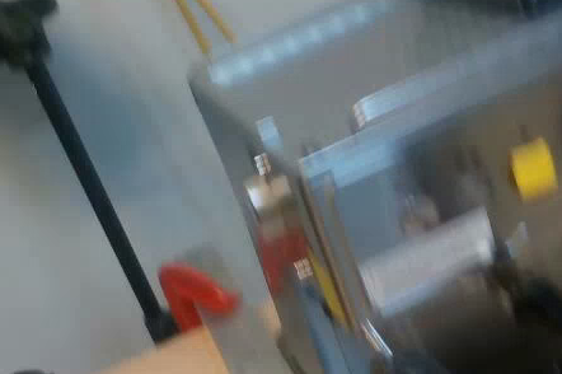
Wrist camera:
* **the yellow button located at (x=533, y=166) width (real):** 2.0 cm
